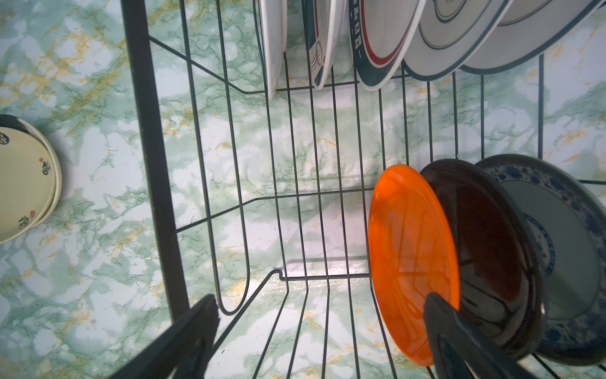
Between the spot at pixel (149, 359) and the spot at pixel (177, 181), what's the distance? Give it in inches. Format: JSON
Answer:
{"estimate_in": 10.5}
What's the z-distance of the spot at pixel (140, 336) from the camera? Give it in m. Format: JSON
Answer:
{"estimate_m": 0.312}
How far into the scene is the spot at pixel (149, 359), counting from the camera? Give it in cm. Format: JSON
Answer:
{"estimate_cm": 6.6}
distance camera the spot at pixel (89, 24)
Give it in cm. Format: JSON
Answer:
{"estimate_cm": 28.2}
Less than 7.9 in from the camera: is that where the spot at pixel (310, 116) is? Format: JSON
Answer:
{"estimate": false}
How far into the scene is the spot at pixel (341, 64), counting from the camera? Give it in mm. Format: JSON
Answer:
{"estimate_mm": 258}
